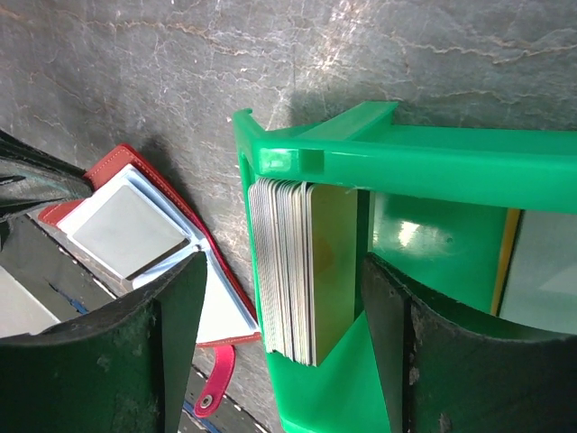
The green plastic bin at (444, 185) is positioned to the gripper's right.
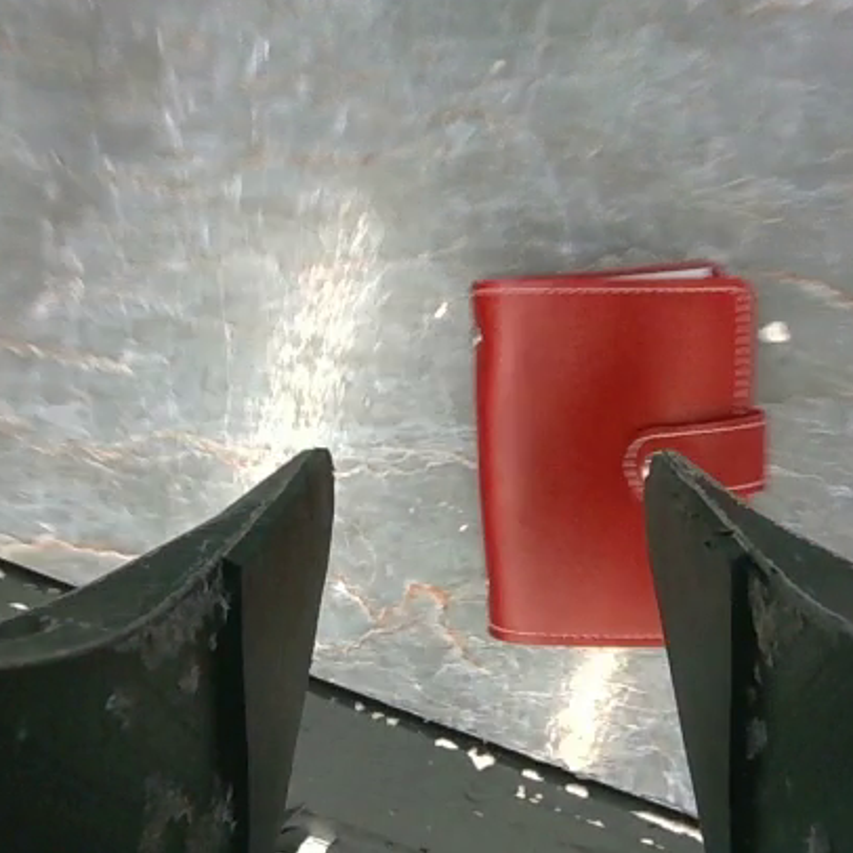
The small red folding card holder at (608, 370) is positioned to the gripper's right.
